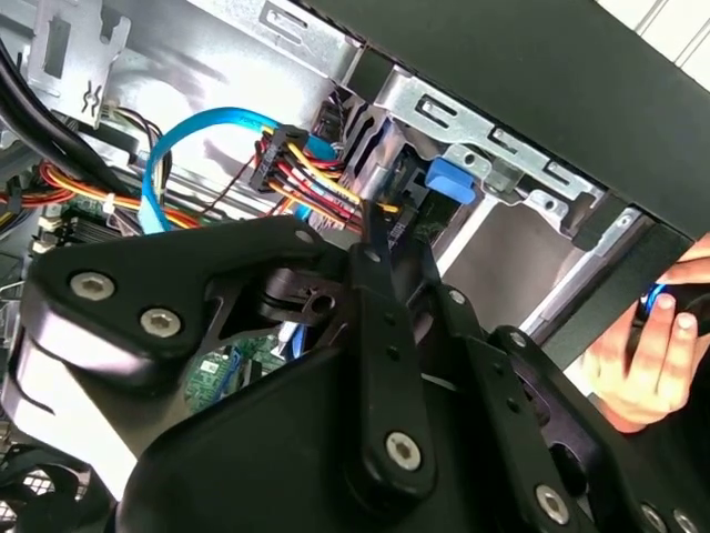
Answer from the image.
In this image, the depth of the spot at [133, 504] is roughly 52 mm.
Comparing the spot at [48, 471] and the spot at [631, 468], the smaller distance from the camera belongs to the spot at [631, 468].
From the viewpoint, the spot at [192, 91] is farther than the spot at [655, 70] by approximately 153 mm.
